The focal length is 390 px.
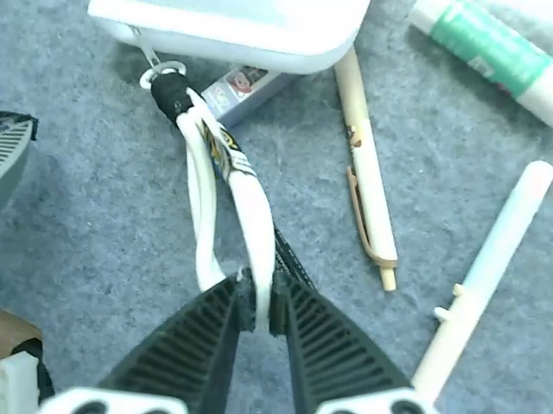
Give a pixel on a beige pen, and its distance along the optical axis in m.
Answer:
[367, 181], 0.171 m

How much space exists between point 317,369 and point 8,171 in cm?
14.3

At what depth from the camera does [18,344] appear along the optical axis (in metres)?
0.194

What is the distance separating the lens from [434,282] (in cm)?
17.3

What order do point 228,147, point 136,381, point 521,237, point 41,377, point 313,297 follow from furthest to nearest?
point 41,377, point 521,237, point 228,147, point 313,297, point 136,381

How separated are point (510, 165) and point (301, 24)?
0.353 feet

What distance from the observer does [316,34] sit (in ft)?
0.482

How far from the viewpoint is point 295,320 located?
105mm

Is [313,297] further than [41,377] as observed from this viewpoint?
No

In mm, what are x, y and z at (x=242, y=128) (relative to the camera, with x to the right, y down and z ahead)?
(-21, -38, 189)

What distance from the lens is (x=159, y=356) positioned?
0.285 feet

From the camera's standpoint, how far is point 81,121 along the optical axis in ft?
0.660

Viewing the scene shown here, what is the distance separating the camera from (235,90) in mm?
175

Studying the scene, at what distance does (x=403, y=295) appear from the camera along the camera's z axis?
0.572 feet

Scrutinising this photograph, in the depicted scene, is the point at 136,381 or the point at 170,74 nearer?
the point at 136,381

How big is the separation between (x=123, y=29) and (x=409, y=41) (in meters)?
0.131

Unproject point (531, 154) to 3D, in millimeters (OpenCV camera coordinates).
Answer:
(107, -23, 170)

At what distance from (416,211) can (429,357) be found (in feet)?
0.206
